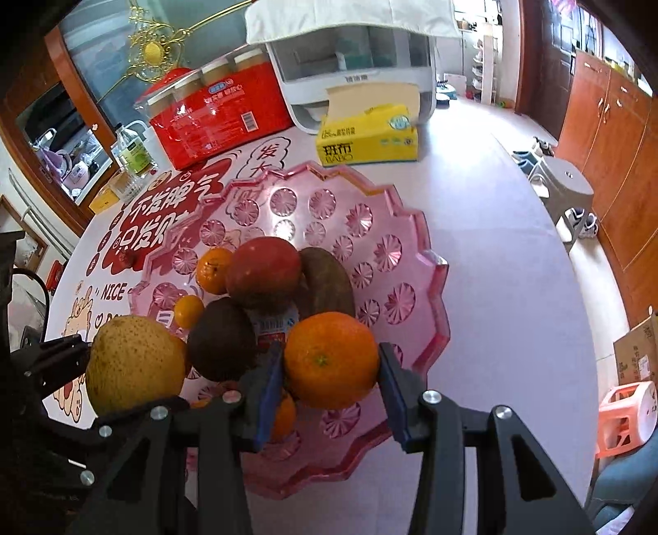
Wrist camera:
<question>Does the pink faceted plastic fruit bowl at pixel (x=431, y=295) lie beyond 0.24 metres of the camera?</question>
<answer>no</answer>
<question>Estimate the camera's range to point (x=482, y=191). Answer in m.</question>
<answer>Depth: 0.256 metres.</answer>
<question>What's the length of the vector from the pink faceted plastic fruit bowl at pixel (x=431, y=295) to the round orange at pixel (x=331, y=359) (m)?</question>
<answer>Approximately 0.078 metres.</answer>
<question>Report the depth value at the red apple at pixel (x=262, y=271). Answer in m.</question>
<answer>It's 0.182 metres away.</answer>
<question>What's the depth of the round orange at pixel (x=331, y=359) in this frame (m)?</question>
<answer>Roughly 0.098 metres.</answer>
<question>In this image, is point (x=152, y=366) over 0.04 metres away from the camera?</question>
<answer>yes</answer>
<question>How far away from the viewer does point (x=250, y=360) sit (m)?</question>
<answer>It's 0.177 metres away.</answer>
